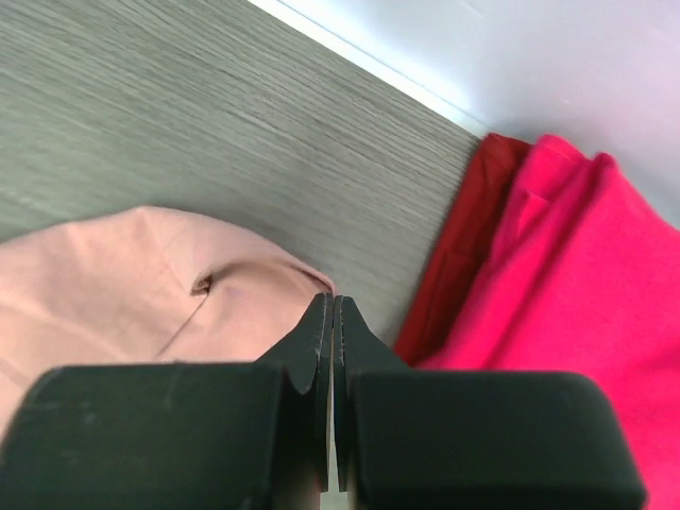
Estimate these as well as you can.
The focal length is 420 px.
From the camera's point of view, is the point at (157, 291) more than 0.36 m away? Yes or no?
No
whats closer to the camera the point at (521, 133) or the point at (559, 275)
The point at (559, 275)
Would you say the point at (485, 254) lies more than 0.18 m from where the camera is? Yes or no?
Yes
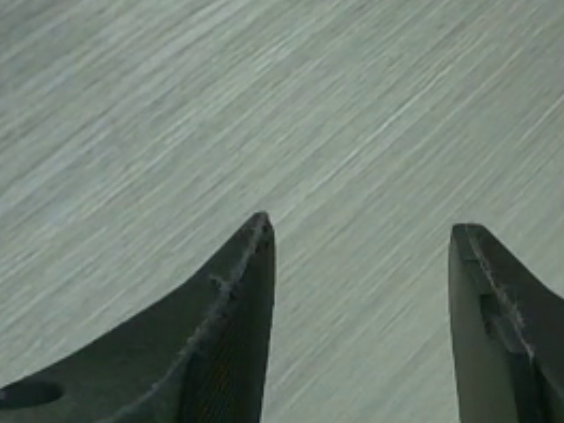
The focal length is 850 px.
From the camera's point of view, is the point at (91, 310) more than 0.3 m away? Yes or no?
No
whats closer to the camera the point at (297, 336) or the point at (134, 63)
The point at (134, 63)
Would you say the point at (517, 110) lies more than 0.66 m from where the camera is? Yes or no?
No
